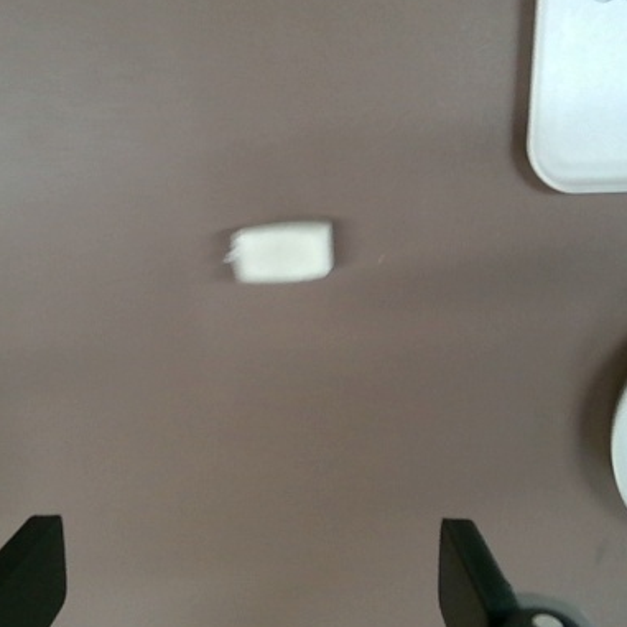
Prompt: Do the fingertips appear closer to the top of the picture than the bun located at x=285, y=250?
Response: no

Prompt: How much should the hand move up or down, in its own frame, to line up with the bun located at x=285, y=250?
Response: up: 8.1 cm

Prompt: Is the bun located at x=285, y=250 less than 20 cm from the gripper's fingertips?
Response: no

